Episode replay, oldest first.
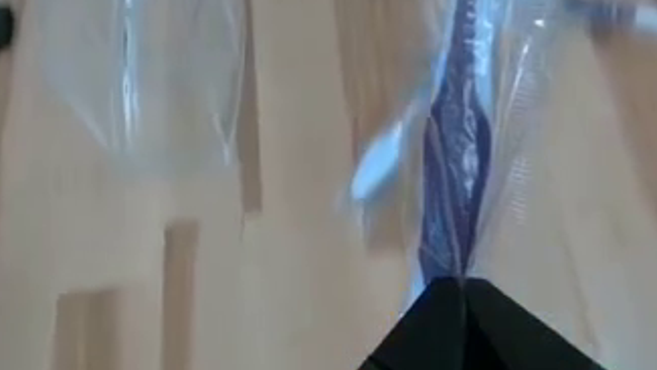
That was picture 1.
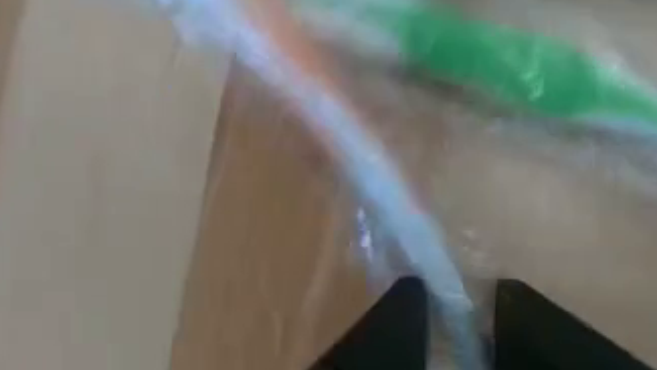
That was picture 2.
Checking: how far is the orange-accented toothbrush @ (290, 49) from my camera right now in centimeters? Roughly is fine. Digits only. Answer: 11
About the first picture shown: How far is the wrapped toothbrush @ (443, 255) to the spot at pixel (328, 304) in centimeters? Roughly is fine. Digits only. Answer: 18
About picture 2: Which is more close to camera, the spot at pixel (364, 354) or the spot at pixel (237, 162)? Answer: spot at pixel (364, 354)
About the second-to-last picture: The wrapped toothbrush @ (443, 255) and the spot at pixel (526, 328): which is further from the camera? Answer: wrapped toothbrush @ (443, 255)
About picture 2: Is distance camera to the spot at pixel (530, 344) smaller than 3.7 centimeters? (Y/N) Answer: N
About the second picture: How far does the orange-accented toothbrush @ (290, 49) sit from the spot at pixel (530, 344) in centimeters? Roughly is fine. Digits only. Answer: 6
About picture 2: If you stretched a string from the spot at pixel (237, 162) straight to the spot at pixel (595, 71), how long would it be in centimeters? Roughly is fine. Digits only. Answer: 6
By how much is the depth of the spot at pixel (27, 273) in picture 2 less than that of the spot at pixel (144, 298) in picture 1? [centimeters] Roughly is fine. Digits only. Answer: 17
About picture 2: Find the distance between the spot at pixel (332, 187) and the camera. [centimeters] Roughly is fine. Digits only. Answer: 11
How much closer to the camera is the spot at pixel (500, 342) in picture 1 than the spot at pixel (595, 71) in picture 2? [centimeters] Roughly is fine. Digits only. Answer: 3
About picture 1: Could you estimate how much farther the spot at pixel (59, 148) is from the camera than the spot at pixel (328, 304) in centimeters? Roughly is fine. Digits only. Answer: 5
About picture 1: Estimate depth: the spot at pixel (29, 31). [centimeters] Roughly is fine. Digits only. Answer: 36
